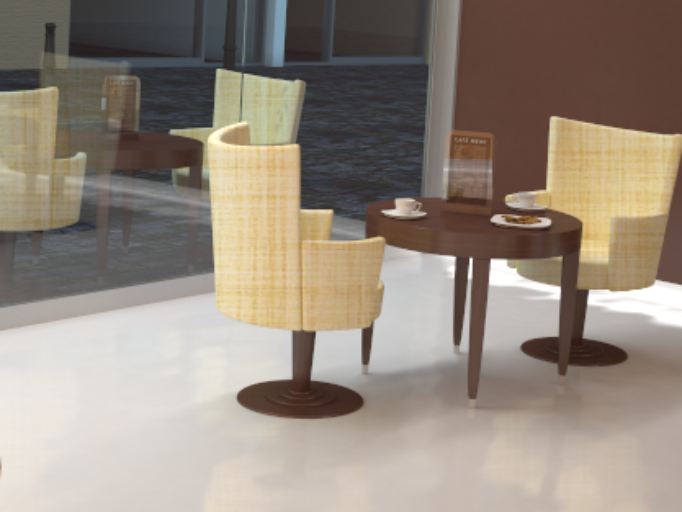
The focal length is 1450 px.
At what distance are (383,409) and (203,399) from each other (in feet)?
2.21

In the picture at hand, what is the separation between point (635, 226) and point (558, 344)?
1.99 ft

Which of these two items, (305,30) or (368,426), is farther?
(305,30)

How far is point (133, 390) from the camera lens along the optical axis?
18.4ft

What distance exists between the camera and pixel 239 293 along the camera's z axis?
17.2ft

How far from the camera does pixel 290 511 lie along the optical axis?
4.46 meters

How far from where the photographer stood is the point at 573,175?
667 cm

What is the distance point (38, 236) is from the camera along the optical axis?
644 cm

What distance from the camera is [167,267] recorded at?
7.06 m

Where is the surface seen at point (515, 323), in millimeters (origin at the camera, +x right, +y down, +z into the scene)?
(842, 321, 6981)

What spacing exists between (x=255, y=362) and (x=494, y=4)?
3.06 m

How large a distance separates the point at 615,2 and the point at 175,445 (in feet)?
12.7

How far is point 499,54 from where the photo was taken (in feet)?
26.8

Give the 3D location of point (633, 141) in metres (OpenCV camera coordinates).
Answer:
(1.34, -0.52, 6.54)

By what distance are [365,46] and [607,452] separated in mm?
3393

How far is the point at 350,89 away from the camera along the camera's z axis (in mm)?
7843

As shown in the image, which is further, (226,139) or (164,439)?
(226,139)

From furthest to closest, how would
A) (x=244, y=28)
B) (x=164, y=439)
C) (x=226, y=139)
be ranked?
(x=244, y=28) → (x=226, y=139) → (x=164, y=439)

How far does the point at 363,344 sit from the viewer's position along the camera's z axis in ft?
19.5

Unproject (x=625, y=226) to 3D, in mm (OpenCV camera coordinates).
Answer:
(1194, -122, 6038)

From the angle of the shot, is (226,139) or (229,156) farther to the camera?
(226,139)

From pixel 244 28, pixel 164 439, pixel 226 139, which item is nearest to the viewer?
pixel 164 439

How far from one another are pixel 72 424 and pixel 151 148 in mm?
1991
